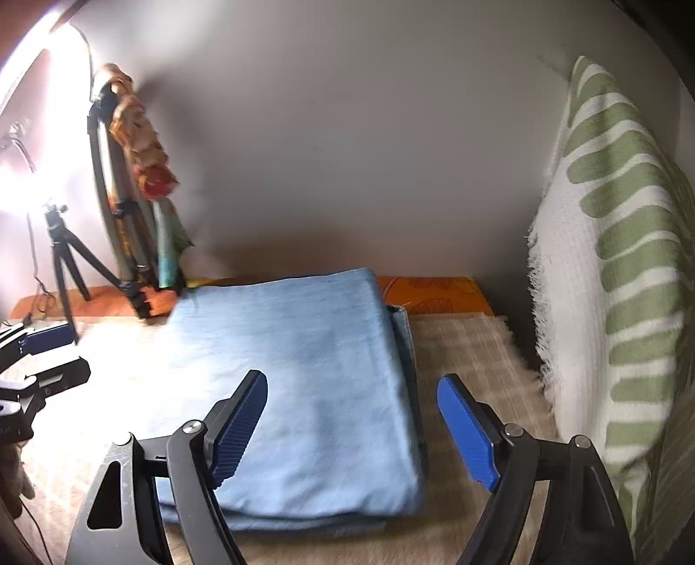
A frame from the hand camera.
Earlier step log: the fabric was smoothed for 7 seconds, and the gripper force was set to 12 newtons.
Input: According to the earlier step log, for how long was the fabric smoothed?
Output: The fabric was smoothed for 7 seconds.
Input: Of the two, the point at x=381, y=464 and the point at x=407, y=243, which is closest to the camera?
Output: the point at x=381, y=464
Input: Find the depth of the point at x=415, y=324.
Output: 0.328 m
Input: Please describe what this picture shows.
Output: The picture shows a folded blue cloth lying between the open jaws of a gripper, with a green and white patterned cushion on the right and a bright light and small tripods on the left.
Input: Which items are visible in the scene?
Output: Folded blue cloth, patterned cushion, tripods, bright light, gripper jaws
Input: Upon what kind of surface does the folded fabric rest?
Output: It rests on a surface covered with a beige, striped woven cloth.
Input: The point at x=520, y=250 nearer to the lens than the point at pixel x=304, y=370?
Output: no
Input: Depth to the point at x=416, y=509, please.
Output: 0.130 m
